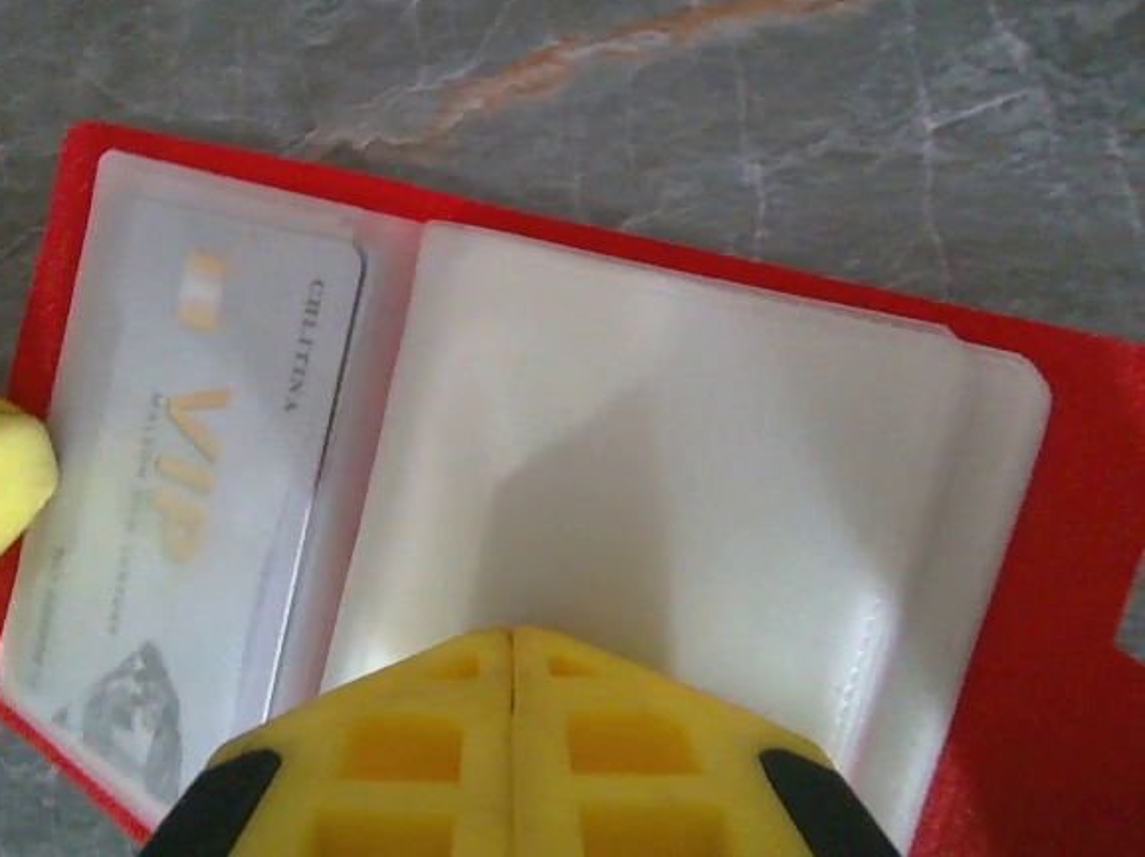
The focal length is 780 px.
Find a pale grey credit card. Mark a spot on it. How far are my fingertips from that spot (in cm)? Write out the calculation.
Where the fingertips would meet: pixel (522, 666), depth ~ 9.3 cm
Pale grey credit card: pixel (208, 327), depth ~ 11.2 cm
Ahead = object depth - fingertip depth = 11.2 - 9.3 = 1.9 cm
Right of the fingertips ~ -4.5 cm
Down from the fingertips ~ -4.2 cm
Total distance = sqrt(ahead**2 + right**2 + down**2) = sqrt(1.9**2 + (-4.5)**2 + (-4.2)**2) = 6.4 cm
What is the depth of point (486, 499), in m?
0.09
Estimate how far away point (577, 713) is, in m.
0.07
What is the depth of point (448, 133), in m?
0.11
